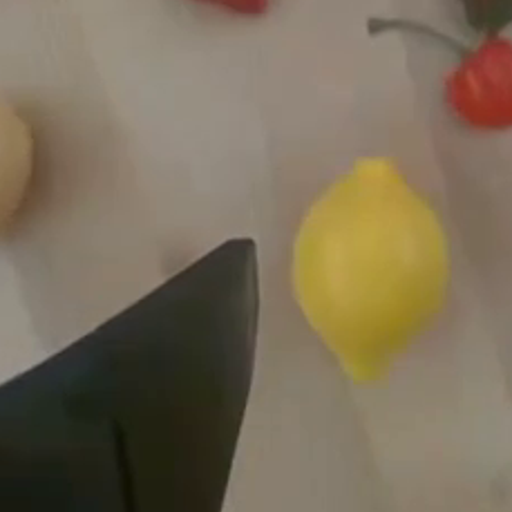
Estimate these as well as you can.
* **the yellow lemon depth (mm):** 186
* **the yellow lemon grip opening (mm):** 45
